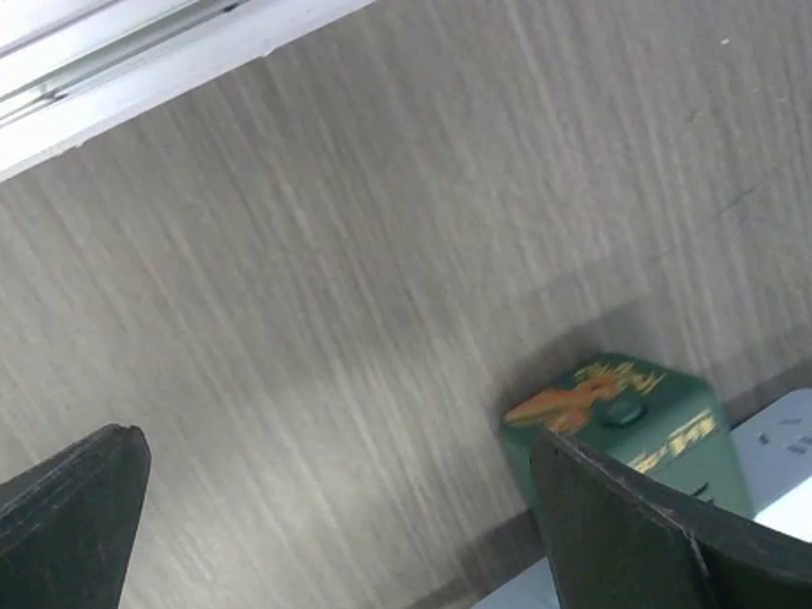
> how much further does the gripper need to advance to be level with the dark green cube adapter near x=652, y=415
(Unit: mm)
41
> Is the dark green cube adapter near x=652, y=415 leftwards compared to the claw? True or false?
false
